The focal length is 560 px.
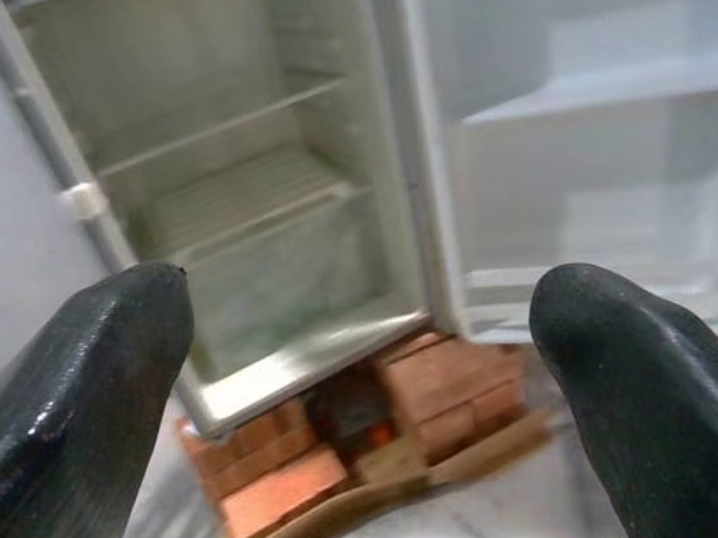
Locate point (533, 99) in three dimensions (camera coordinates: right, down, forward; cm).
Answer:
(18.8, -18.4, 61.7)

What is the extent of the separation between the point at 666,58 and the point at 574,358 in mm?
628

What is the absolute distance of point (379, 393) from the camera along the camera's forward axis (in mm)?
986

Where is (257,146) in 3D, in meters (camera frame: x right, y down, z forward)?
(-0.181, -0.216, 0.981)

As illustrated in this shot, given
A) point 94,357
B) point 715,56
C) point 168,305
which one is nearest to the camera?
point 94,357

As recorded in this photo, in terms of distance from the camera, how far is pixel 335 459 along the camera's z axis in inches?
36.85

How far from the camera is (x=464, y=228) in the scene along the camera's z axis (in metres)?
0.719

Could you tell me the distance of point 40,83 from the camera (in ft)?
1.718

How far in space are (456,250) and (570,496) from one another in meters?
0.454

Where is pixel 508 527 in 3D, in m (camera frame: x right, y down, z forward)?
(0.225, 0.392, 0.868)

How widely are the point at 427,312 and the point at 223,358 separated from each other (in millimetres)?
329

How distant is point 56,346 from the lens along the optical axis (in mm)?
65

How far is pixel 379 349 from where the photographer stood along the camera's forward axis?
2.996 ft

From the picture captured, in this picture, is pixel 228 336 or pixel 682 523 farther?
pixel 228 336

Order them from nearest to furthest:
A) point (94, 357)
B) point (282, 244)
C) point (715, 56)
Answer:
point (94, 357) → point (715, 56) → point (282, 244)

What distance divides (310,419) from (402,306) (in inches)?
9.65

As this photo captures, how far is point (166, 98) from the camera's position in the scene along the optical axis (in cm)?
88.4

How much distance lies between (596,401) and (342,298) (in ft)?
2.734

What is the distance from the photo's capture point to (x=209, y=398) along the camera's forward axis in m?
0.839

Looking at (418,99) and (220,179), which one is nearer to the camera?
(418,99)

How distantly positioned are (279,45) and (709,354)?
93.4 cm

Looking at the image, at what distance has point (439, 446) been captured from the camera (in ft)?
2.943

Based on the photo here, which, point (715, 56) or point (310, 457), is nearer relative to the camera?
point (715, 56)
